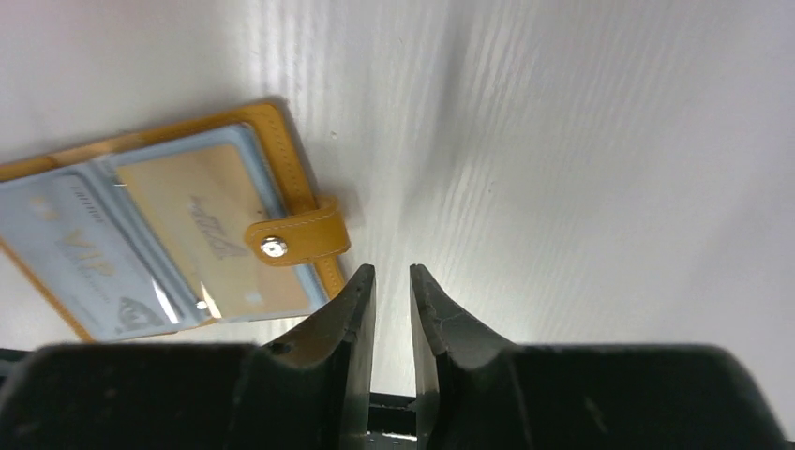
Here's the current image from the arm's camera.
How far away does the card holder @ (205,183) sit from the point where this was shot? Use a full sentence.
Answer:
From where the picture was taken, the card holder @ (205,183) is about 163 millimetres away.
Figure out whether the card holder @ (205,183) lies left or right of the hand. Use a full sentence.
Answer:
Relative to the end effector, the card holder @ (205,183) falls on the left.
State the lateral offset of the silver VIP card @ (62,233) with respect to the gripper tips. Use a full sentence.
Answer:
In the left-right direction, the silver VIP card @ (62,233) is displaced from the claw by 152 millimetres to the left.
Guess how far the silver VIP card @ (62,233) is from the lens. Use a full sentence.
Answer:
The camera's distance to the silver VIP card @ (62,233) comes out to 185 millimetres.
